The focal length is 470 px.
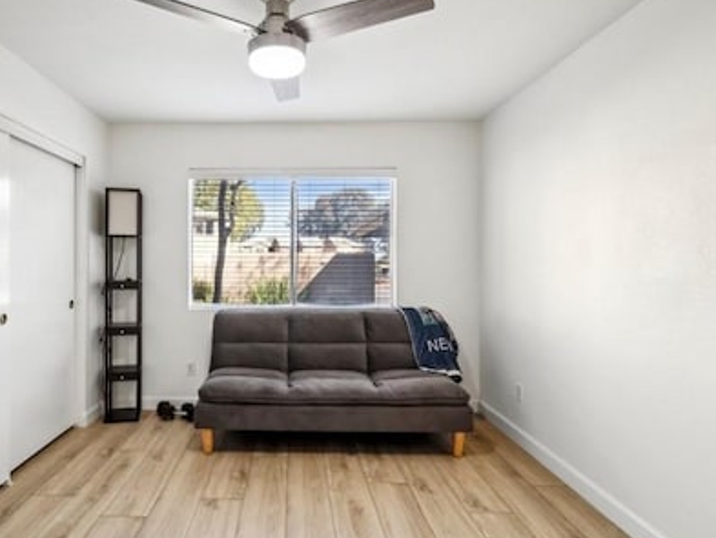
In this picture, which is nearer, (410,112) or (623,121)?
(623,121)

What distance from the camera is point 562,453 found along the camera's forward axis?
302cm

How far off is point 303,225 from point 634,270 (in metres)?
2.46

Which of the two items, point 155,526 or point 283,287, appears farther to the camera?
point 283,287

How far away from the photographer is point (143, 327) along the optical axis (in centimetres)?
381

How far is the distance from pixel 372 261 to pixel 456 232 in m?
0.75

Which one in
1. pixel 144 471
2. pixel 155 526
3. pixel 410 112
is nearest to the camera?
pixel 155 526

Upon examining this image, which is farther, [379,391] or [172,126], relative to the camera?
[172,126]

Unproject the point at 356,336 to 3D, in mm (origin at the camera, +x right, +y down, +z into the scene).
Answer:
(-51, 528, 3829)

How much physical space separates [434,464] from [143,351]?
8.08 feet

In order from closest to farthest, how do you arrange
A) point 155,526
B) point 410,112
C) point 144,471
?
point 155,526, point 144,471, point 410,112

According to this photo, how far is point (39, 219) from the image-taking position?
2.81 meters

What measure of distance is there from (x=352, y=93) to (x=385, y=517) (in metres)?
2.61

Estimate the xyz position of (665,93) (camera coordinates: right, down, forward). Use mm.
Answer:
(1274, -750, 2201)

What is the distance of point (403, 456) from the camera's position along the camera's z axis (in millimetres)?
3208

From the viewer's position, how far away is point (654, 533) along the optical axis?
7.55 feet

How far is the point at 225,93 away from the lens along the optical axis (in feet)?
10.4

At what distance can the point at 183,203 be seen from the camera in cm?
388

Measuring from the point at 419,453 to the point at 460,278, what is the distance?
1554 mm

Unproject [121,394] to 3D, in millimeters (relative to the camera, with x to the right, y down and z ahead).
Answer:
(-1976, 1038, 3703)

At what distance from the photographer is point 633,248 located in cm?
244

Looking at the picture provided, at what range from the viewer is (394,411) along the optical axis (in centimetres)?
318

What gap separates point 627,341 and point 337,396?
5.34ft
